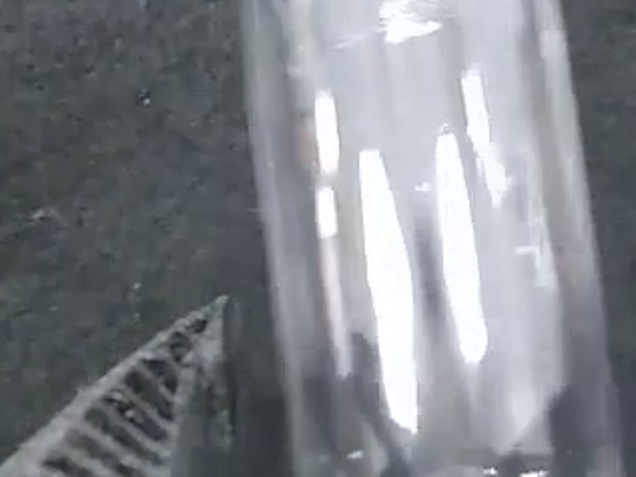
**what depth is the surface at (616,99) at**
Roughly 5.6 inches.

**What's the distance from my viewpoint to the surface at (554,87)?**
Roughly 5.5 inches.

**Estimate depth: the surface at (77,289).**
Roughly 5.6 inches.

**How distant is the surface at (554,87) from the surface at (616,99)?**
Roughly 0.4 inches.

